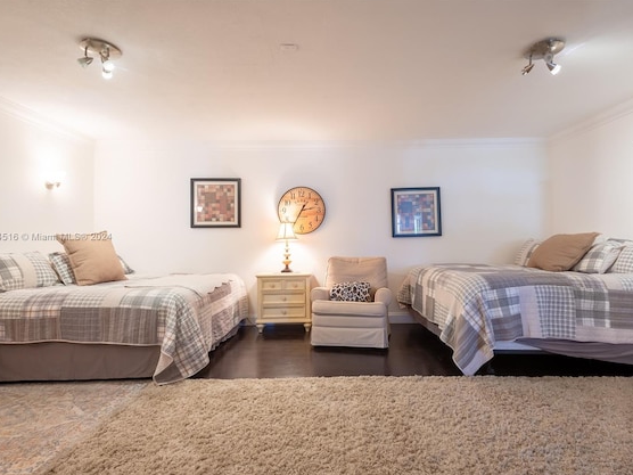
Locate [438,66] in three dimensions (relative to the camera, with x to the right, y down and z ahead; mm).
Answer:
(918, -1275, 2232)

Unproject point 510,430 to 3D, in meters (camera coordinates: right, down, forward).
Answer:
(1.00, 0.98, 1.51)

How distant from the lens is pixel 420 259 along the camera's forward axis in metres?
3.89

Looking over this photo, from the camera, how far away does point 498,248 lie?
3.84 meters

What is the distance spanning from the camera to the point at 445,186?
12.8ft

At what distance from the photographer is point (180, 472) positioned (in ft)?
4.35

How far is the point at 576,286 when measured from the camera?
2.19 meters

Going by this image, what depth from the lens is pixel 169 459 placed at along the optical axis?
1407 mm

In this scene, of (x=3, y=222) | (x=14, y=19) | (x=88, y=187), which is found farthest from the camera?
(x=88, y=187)

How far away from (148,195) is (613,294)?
4.79 m

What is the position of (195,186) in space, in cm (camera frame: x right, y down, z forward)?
(-154, -65, 397)

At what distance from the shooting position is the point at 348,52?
2.08 m

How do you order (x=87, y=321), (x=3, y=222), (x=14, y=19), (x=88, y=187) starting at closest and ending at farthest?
1. (x=14, y=19)
2. (x=87, y=321)
3. (x=3, y=222)
4. (x=88, y=187)

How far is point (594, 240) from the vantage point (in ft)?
9.54

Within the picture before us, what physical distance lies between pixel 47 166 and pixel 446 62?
3972 mm

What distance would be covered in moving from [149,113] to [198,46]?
1399 millimetres

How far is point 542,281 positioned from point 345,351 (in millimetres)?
1689

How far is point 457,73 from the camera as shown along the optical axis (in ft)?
7.63

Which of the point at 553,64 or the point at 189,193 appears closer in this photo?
the point at 553,64

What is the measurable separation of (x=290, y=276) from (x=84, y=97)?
2547 millimetres

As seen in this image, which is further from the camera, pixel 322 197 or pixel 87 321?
pixel 322 197

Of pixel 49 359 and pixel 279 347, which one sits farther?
pixel 279 347

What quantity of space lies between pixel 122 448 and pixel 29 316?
55.2 inches
